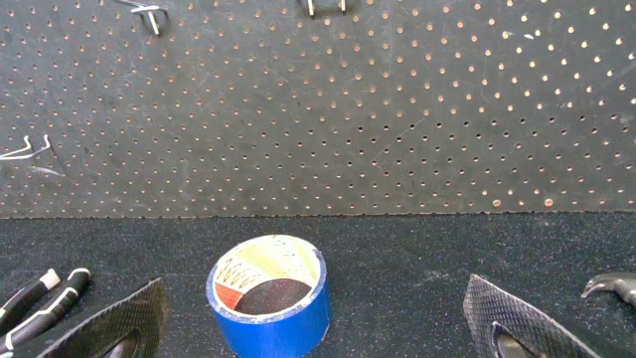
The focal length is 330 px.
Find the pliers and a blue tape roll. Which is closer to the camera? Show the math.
Pliers: pixel (18, 332), depth ≈ 26.6 cm
Blue tape roll: pixel (283, 333), depth ≈ 21.8 cm
Comparison: 21.8 < 26.6
Closer to the camera: blue tape roll
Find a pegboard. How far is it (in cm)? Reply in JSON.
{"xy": [407, 105], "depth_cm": 31.2}
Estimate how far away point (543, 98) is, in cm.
29.2
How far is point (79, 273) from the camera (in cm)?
32.2
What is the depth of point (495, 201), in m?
0.342
